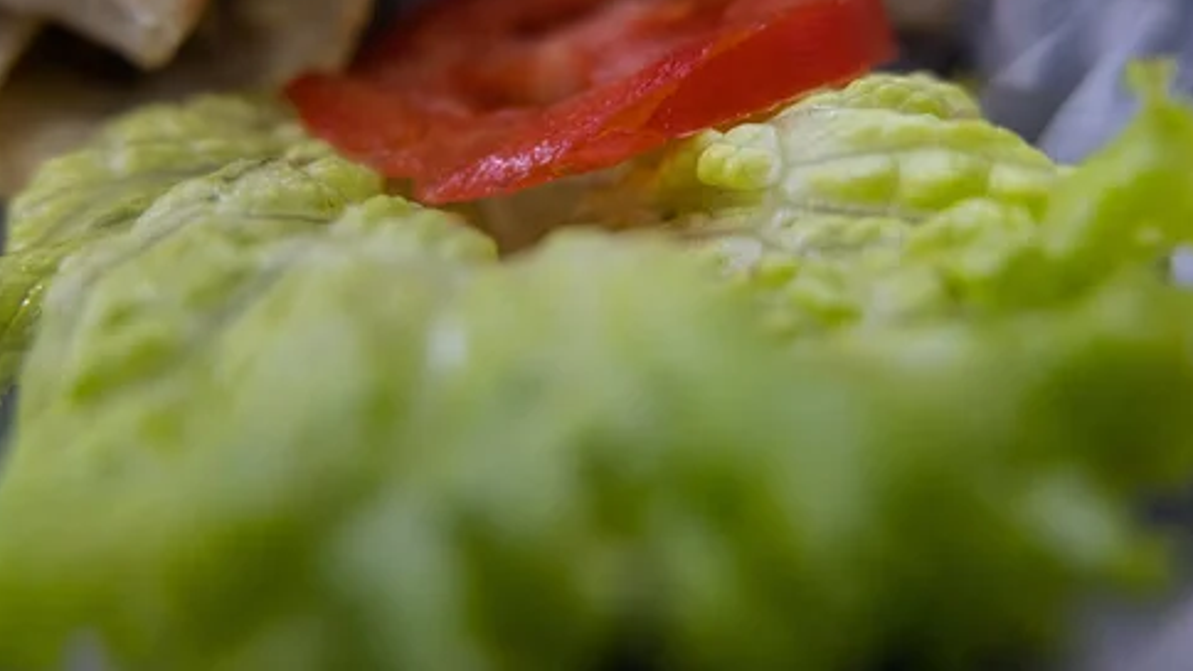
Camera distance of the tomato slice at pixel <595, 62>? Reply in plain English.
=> It's 21.4 cm away.
